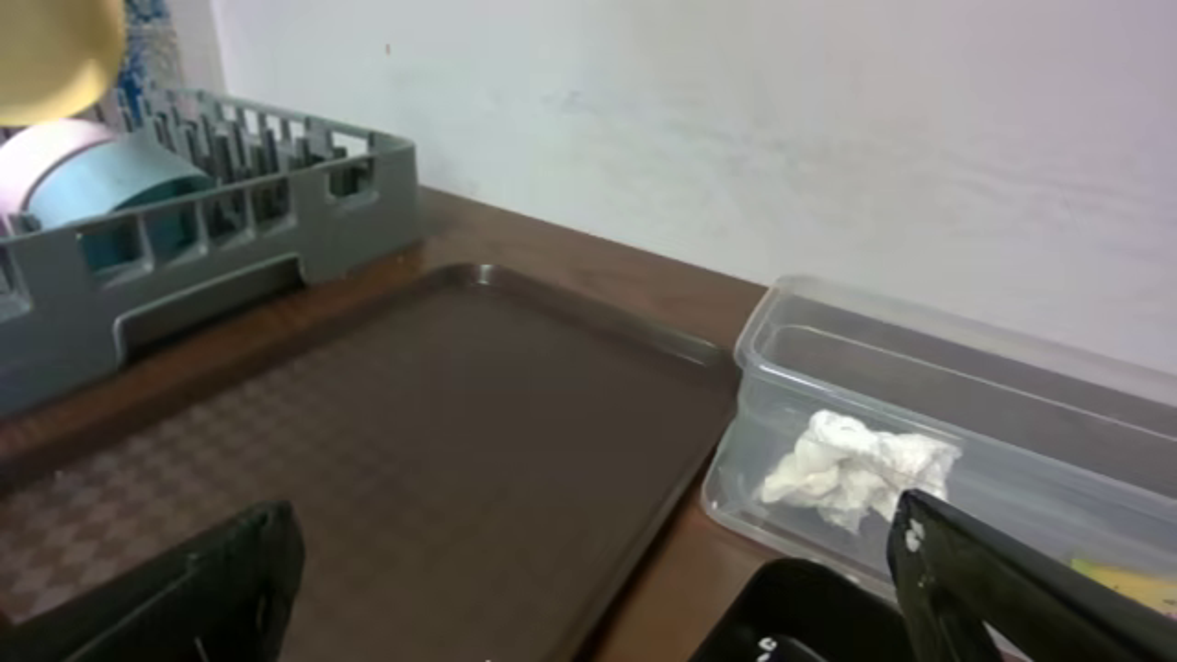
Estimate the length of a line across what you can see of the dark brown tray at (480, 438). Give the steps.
Actual size ≈ 35.0 cm
Edge pixels: (78, 460), (700, 465)
Size in the image = √((700 - 78)² + (465 - 460)²) = 622 px
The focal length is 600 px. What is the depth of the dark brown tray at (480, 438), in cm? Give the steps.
Depth = focal length · actual size / size in the image = 600 · 35.0 / 622 = 33.8 cm
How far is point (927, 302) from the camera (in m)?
0.538
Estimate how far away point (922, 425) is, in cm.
25.6
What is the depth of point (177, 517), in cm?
29.6
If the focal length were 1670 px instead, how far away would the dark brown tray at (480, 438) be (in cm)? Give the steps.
Depth = focal length · actual size / size in the image = 1670 · 35.0 / 622 = 94.0 cm
